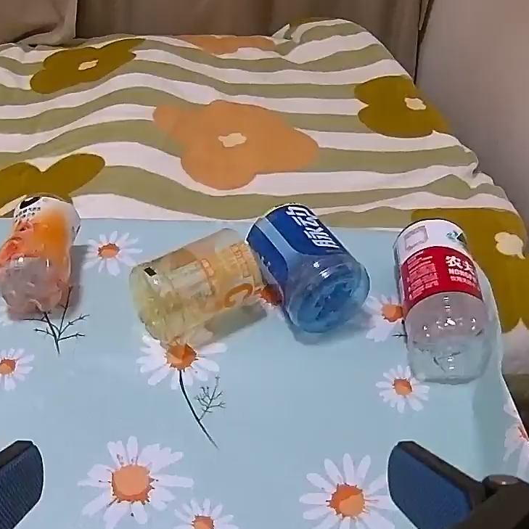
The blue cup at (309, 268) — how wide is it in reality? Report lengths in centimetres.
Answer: The width of the blue cup at (309, 268) is 6.0 centimetres.
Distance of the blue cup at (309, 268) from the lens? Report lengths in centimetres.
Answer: The camera sees the blue cup at (309, 268) at a depth of 36.6 centimetres.
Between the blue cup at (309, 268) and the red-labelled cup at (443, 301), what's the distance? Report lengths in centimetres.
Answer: Straight-line distance, the blue cup at (309, 268) to the red-labelled cup at (443, 301): 9.7 centimetres.
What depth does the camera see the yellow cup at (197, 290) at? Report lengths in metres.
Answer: Measured from the camera, the yellow cup at (197, 290) is 0.360 metres away.
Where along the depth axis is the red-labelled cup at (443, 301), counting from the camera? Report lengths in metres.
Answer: The distance between the lens and the red-labelled cup at (443, 301) is 0.350 metres.
